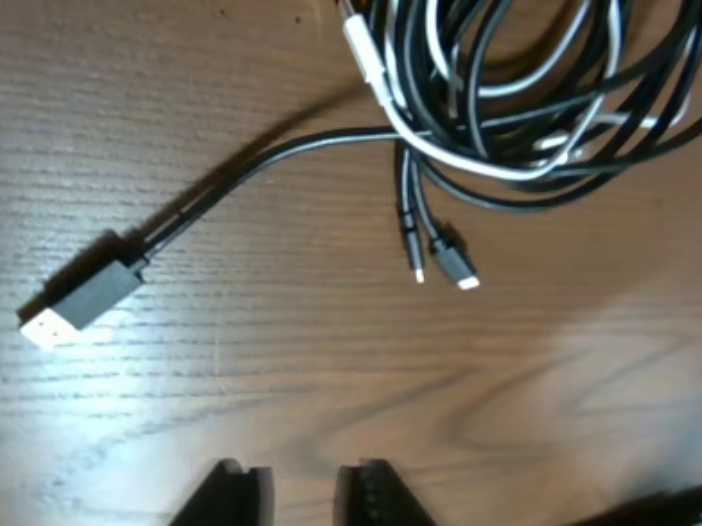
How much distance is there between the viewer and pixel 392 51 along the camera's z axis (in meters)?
0.172

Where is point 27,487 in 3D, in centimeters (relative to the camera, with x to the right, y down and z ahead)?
(-12.3, 8.6, 20.9)

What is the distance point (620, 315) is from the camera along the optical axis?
34.5 centimetres

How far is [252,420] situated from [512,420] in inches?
6.88

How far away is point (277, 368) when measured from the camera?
9.39 inches

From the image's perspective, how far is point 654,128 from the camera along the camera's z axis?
216 millimetres

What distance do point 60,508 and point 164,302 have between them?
0.103m

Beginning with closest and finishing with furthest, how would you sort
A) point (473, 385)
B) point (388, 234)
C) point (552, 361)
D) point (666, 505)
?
point (388, 234) < point (473, 385) < point (552, 361) < point (666, 505)

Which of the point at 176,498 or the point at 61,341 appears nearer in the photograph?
the point at 61,341

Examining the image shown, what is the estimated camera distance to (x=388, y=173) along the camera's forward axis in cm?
21.6

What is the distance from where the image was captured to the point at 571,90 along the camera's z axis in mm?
214

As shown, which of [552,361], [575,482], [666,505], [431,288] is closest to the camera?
[431,288]

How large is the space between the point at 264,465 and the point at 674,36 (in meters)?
0.233

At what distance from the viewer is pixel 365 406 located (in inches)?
10.97

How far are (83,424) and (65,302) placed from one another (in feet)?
0.196

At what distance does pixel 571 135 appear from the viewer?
20.6cm

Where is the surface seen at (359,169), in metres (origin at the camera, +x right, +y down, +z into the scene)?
(0.003, -0.033, 0.209)

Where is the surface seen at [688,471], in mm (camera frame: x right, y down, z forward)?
(307, 191, 549)

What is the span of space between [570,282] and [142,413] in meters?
0.215

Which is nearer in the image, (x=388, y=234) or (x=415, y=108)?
(x=415, y=108)

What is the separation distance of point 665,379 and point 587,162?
0.278 meters

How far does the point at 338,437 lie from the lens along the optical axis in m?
0.281

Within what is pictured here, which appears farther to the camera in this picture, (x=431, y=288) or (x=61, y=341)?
(x=431, y=288)
